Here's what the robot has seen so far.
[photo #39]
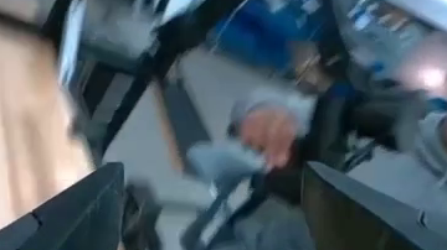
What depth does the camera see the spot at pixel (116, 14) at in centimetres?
295.9

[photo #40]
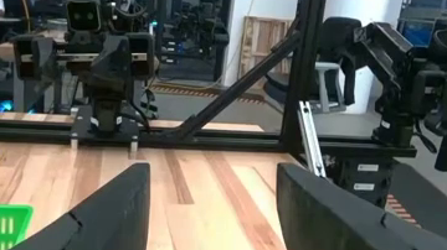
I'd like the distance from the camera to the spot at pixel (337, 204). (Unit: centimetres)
8.2

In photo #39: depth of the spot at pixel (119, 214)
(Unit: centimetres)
9.7

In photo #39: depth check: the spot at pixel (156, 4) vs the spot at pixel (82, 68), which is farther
spot at pixel (156, 4)

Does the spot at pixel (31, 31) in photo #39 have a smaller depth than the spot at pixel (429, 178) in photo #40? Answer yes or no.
yes

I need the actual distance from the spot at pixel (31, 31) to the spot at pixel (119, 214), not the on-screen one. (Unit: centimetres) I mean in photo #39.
70.0

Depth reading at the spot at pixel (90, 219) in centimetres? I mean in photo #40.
6.9

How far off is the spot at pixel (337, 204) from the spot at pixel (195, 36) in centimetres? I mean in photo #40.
217.3

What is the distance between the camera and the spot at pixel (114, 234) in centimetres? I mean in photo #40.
6.6

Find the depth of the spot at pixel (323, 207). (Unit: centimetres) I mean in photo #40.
8.2

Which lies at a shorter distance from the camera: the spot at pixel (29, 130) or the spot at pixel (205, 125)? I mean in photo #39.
spot at pixel (29, 130)

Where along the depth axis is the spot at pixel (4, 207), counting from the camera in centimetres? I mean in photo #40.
37.1

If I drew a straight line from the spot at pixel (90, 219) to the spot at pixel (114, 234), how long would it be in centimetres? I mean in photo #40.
0.6

